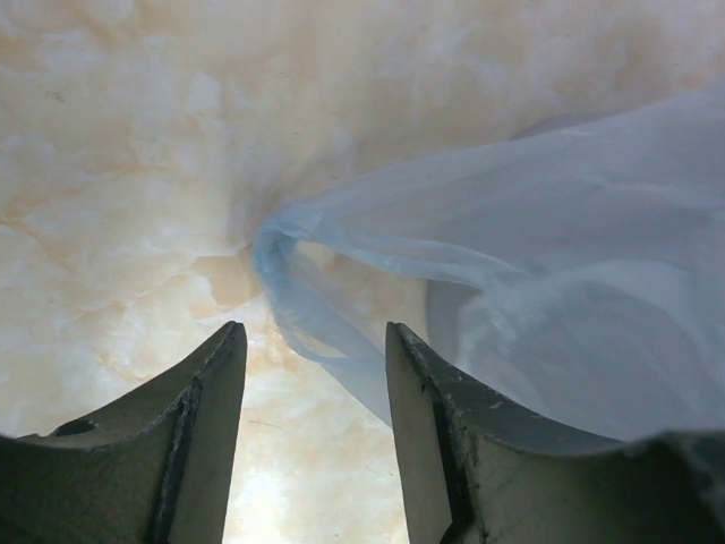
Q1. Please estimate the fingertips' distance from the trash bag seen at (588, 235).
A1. 8.0 inches

